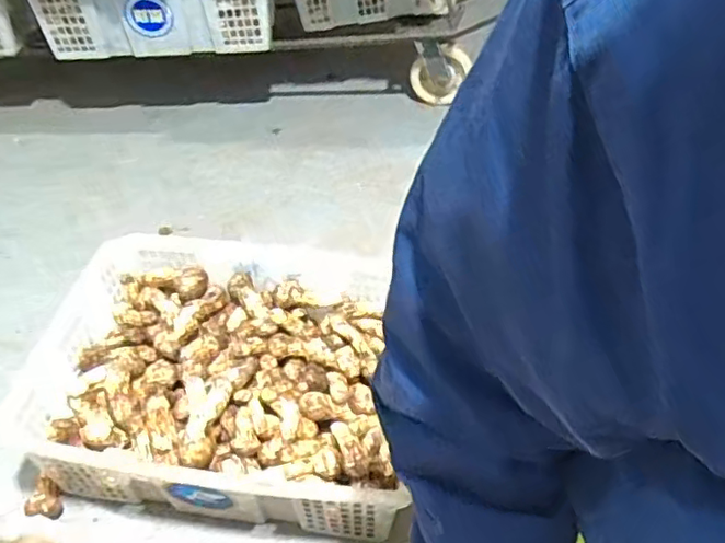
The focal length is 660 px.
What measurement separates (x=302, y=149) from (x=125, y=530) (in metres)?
0.805

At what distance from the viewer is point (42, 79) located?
4.701 ft

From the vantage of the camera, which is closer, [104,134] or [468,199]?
[468,199]

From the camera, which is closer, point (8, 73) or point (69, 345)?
point (69, 345)

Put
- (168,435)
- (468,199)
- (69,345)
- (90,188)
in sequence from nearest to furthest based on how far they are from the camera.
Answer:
(468,199) < (168,435) < (69,345) < (90,188)

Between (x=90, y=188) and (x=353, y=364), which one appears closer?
(x=353, y=364)

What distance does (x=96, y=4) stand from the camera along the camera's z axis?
1242 mm

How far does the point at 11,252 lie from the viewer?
1163mm

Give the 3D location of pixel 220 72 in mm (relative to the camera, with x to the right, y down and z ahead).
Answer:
(-295, -413, 1389)

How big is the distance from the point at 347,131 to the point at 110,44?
493 millimetres

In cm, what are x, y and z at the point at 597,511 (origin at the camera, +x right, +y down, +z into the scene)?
(12.8, 13.1, 35.7)

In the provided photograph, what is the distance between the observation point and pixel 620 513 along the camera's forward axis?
0.335m

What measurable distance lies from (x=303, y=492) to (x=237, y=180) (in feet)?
2.429

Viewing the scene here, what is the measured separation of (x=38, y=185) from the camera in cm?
130.4

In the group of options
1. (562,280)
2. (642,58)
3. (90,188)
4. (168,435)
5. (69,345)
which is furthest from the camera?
(90,188)

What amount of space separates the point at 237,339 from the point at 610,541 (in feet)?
2.007

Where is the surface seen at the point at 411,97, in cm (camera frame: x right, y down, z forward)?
(10.8, -38.5, 148.4)

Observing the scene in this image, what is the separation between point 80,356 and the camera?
84.2 centimetres

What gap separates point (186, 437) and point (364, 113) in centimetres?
90.5

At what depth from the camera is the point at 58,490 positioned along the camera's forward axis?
81.3 cm

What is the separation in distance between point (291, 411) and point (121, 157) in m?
0.820

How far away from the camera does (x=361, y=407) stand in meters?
0.792

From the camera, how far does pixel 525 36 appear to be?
0.216 metres
